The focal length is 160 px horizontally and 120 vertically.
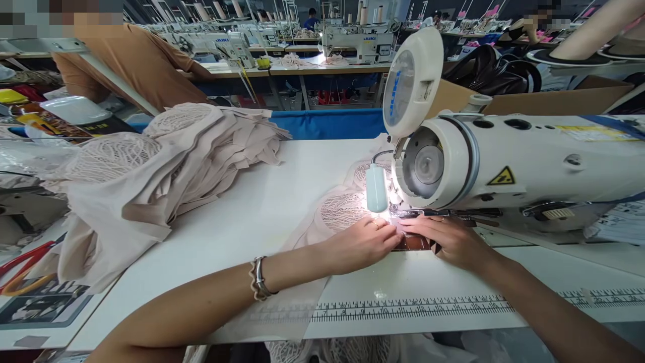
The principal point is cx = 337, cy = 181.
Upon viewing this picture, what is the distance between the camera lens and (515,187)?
0.389ft

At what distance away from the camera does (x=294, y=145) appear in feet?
1.564

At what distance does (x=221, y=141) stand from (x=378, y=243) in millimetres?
389

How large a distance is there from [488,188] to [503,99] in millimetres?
382

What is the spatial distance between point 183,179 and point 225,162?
9.7cm

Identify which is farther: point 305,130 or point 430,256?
point 305,130

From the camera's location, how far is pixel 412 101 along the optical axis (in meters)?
0.135

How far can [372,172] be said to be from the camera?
229mm

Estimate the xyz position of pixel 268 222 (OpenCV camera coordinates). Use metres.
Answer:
(-0.136, 0.108, 0.312)

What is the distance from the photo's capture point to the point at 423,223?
258 mm

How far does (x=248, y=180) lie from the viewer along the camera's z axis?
1.287ft

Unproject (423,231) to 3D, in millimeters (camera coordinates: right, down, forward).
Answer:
(136, 104, 250)

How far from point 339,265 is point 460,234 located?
17.8 centimetres

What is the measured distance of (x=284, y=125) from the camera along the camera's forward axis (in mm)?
699

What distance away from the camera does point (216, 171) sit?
339 mm

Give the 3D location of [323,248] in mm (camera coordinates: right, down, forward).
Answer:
(-19, 124, 222)

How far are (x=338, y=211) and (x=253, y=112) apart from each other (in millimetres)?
401

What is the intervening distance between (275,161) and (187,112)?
19.9cm

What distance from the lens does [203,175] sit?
1.024 ft

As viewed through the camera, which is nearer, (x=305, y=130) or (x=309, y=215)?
(x=309, y=215)
